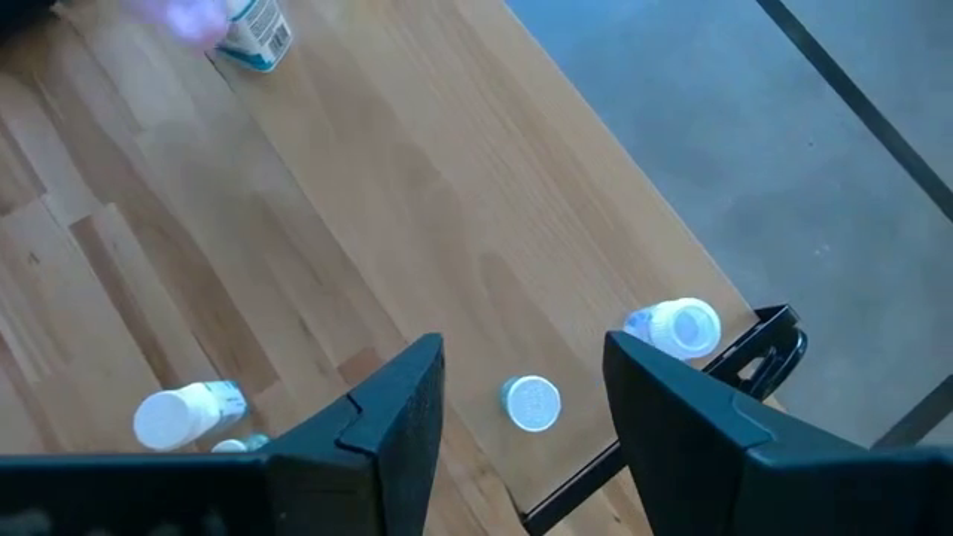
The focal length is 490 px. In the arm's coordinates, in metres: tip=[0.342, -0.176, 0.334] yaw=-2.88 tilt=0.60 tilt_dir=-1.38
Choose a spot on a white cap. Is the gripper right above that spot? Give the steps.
White cap: at (530, 393)
Where the gripper would land: (487, 376)
Gap right in the image ~ 0.019 m
Gap up in the image ~ -0.009 m
Image right, in the arm's axes = (cos(yaw), sin(yaw)) = (cos(-2.88), sin(-2.88)) = (-0.966, -0.259)
Image up, in the arm's axes = (-sin(yaw), cos(yaw)) = (0.259, -0.966)
Move = gap right * image right + gap up * image up = 0.019 * (-0.966, -0.259) + (-0.009) * (0.259, -0.966) = (-0.021, 0.004) m
New position = tip + move = (0.342, -0.176) + (-0.021, 0.004) = (0.321, -0.172) m
Length of the move = sqrt((-0.021)**2 + 0.004**2) = 0.021 m
Lined up (within 0.02 m)? 0.021 >= 0.02, so no
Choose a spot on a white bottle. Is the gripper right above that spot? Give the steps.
White bottle: at (676, 325)
Where the gripper would land: (487, 376)
Gap right in the image ~ 0.098 m
Gap up in the image ~ 0.026 m
Image right, in the arm's axes = (cos(yaw), sin(yaw)) = (cos(-2.88), sin(-2.88)) = (-0.966, -0.259)
Image up, in the arm's axes = (-sin(yaw), cos(yaw)) = (0.259, -0.966)
Move = gap right * image right + gap up * image up = 0.098 * (-0.966, -0.259) + 0.026 * (0.259, -0.966) = (-0.088, -0.050) m
New position = tip + move = (0.342, -0.176) + (-0.088, -0.050) = (0.254, -0.226) m
Length of the move = sqrt((-0.088)**2 + (-0.050)**2) = 0.101 m
Lined up (within 0.02 m)? 0.101 >= 0.02, so no
